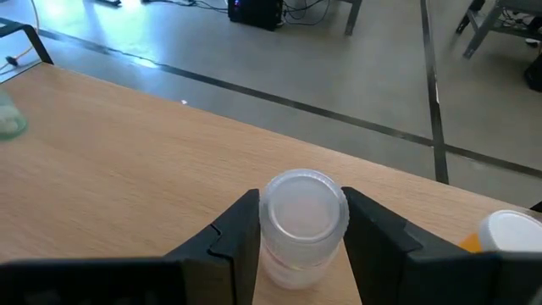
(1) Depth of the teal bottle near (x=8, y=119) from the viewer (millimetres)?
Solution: Roughly 172 mm
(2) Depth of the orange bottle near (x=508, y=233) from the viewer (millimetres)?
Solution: Roughly 94 mm
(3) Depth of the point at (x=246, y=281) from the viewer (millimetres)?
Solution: Roughly 78 mm
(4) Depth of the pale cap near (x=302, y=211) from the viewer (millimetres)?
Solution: Roughly 93 mm
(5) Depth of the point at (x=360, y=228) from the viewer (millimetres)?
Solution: Roughly 82 mm
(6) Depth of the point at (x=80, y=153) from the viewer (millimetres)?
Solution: Roughly 177 mm
